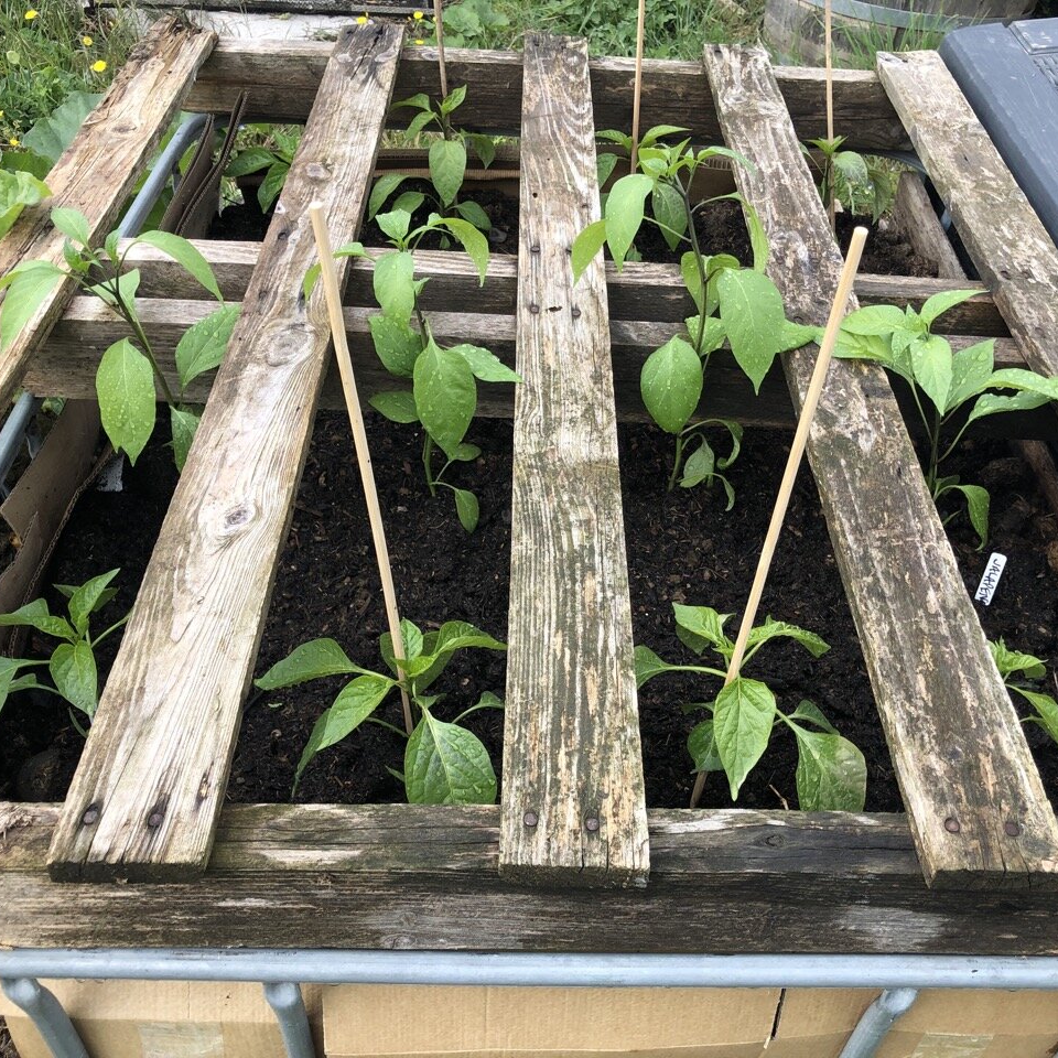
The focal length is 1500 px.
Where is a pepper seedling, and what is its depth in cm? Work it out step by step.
Location: (412, 669)
Edge pixels: (294, 652), (492, 762)
Size in the image = √((492 - 294)² + (762 - 652)²) = 227 px
True size ≈ 18.1 cm
Distance from the camera = focal length · true size / size in the image = 1500 · 18.1 / 227 = 119.6 cm
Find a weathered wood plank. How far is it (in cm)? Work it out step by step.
Location: (501, 285)
Edge pixels: (128, 257), (995, 313)
Size in the image = √((995 - 128)² + (313 - 257)²) = 869 px
True size ≈ 87.2 cm
Distance from the camera = focal length · true size / size in the image = 1500 · 87.2 / 869 = 150.5 cm
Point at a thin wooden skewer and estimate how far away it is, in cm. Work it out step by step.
Location: (790, 464)
Edge pixels: (693, 807), (863, 227)
Size in the image = √((863 - 693)² + (807 - 227)²) = 604 px
True size ≈ 43.1 cm
Distance from the camera = focal length · true size / size in the image = 1500 · 43.1 / 604 = 107.0 cm
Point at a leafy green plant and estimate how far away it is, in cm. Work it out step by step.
Location: (711, 290)
Edge pixels: (651, 129), (730, 507)
Size in the image = √((730 - 651)² + (507 - 129)²) = 386 px
True size ≈ 35.5 cm
Distance from the camera = focal length · true size / size in the image = 1500 · 35.5 / 386 = 138.0 cm
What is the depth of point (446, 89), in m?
1.788
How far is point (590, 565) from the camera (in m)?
1.202
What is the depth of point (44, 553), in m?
1.468
